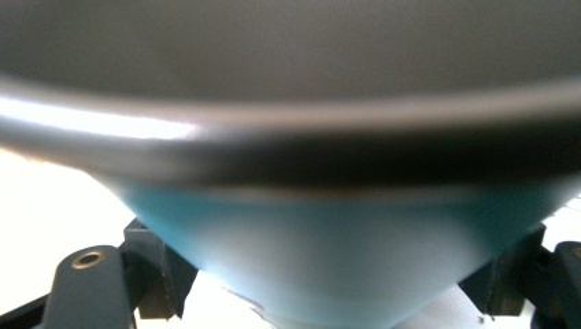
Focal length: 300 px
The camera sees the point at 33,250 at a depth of 167 mm.
